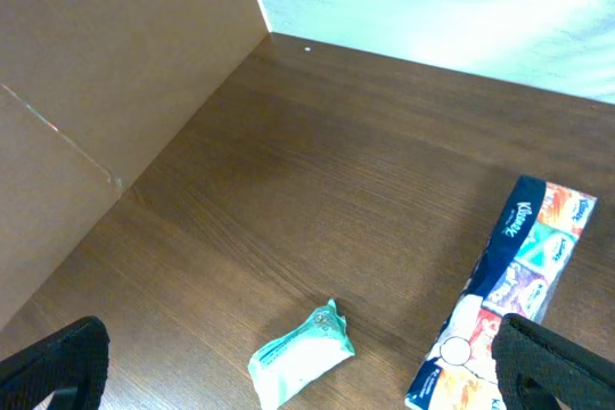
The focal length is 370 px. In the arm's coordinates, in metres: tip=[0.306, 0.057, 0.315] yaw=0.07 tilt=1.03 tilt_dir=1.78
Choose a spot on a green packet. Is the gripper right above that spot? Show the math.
Green packet: pixel (297, 357)
Going straight down, the gripper lands: below the picture
Gap right in the picture: about -0.082 m
Gap up in the picture: about 0.046 m
Picture right, in the arm's axes = (cos(yaw), sin(yaw)) = (cos(0.07), sin(0.07)) = (0.998, 0.070)
Picture up, in the arm's axes = (-sin(yaw), cos(yaw)) = (-0.070, 0.998)
Move = gap right * picture right + gap up * picture up = -0.082 * (0.998, 0.070) + 0.046 * (-0.070, 0.998) = (-0.085, 0.040) m
New position = tip + move = (0.306, 0.057) + (-0.085, 0.040) = (0.221, 0.097) m
Distance to move = sqrt((-0.085)^2 + 0.040^2) = 0.094 m
Lined up (within 0.02 m)? 0.094 >= 0.02, so no
